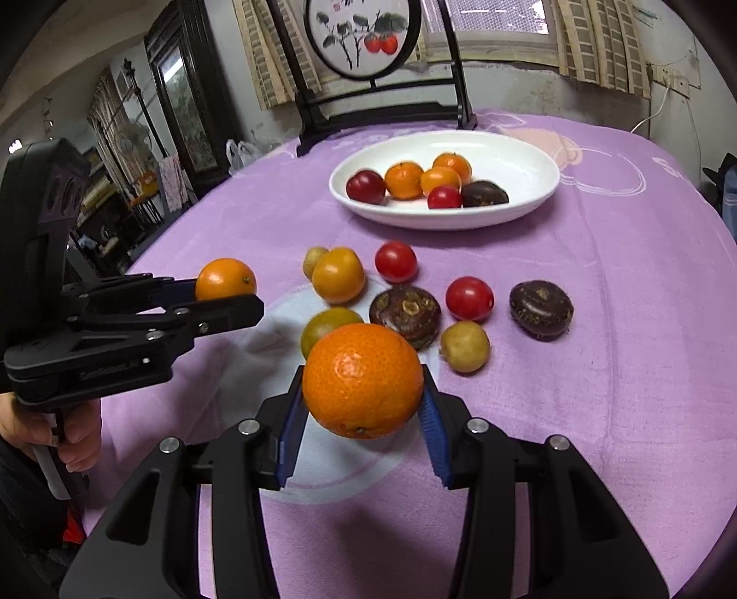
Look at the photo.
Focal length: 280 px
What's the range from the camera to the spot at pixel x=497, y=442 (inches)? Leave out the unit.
2.6

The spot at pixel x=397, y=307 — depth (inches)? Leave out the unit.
6.5

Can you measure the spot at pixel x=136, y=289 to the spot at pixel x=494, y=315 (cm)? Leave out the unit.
22.5

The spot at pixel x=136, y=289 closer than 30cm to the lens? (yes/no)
yes

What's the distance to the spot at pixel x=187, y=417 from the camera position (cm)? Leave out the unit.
16.5

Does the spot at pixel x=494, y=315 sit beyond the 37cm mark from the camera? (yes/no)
no

